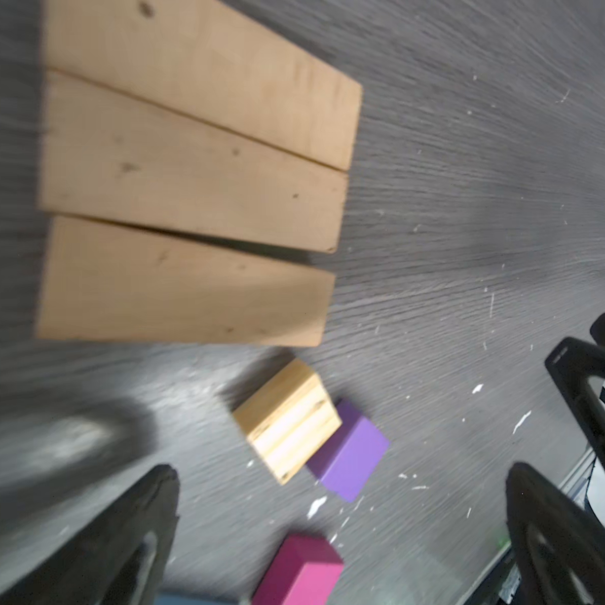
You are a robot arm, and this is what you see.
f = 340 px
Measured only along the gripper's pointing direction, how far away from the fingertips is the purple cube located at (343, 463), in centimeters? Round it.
Approximately 3 cm.
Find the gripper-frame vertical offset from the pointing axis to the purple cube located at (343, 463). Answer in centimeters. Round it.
Down by 3 cm.
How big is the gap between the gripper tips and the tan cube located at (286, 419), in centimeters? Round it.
Approximately 3 cm.
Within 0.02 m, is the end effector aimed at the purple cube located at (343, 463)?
No.
